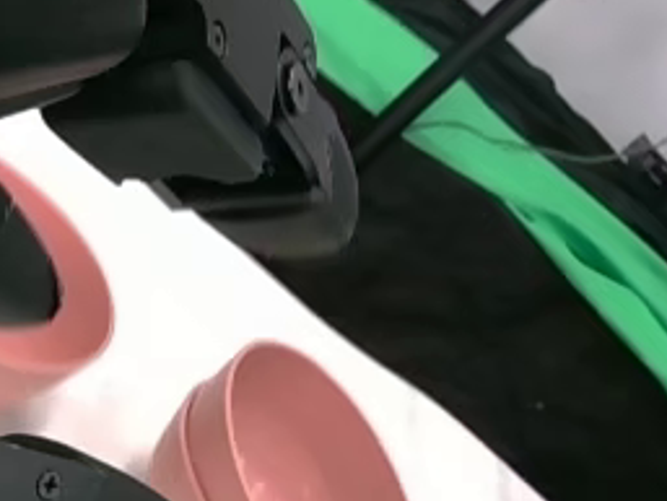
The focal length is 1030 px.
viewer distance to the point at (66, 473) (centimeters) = 12
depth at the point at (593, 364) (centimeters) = 94
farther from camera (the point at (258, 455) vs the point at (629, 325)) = point at (629, 325)
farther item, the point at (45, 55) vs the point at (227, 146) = point at (227, 146)
